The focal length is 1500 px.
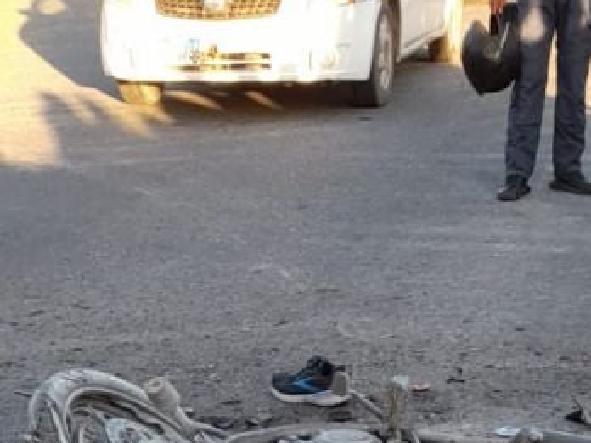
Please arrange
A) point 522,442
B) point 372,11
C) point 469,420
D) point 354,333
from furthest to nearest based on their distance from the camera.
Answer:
point 372,11 → point 354,333 → point 469,420 → point 522,442

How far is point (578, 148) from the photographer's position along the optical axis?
26.3 feet

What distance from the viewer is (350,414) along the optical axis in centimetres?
492

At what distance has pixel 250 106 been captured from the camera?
36.1 feet

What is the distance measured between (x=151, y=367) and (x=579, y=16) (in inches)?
139

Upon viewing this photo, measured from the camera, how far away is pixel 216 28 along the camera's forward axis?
1018cm

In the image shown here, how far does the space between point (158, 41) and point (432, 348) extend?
5.27 m

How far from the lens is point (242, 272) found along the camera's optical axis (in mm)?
6605

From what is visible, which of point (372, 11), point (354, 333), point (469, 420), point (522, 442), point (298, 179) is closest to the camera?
point (522, 442)

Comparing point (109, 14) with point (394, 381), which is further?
point (109, 14)

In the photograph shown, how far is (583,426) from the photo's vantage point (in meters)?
4.75

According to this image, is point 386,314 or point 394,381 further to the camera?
point 386,314

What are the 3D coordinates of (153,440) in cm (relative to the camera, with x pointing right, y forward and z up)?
(-32, 343, -50)

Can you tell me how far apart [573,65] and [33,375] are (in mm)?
3781

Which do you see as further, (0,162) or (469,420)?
(0,162)

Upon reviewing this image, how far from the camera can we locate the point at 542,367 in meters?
5.33

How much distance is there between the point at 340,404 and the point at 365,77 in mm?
5740

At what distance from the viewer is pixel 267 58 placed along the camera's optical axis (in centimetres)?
1019

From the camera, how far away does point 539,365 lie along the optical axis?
535 cm

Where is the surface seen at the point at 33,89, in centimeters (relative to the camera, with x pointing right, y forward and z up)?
(-208, 1194, 105)

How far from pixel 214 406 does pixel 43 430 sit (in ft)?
5.59

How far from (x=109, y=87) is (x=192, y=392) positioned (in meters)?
7.13

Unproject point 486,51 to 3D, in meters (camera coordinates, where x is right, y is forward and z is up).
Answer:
(1.00, 7.85, 0.89)
